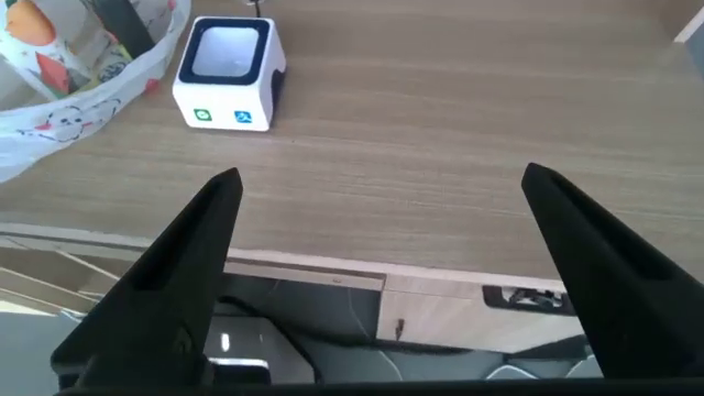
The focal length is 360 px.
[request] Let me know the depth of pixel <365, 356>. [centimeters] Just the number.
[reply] 94.1
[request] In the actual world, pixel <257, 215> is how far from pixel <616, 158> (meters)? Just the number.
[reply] 0.391
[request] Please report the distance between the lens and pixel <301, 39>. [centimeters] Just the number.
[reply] 49.2
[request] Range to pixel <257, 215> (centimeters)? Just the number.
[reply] 36.0
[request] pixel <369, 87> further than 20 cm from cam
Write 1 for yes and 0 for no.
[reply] 1
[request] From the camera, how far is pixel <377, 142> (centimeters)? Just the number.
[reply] 40.2
